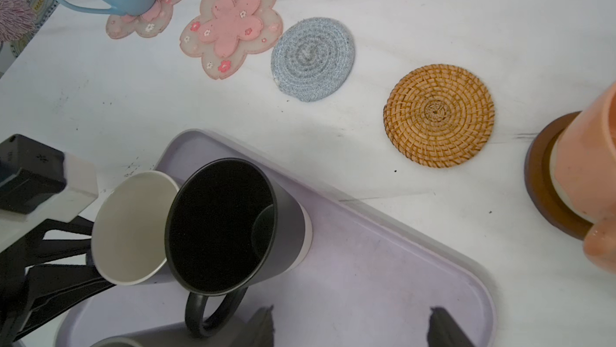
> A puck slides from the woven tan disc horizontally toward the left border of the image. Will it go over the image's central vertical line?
yes
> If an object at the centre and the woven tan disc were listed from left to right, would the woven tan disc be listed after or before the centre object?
after
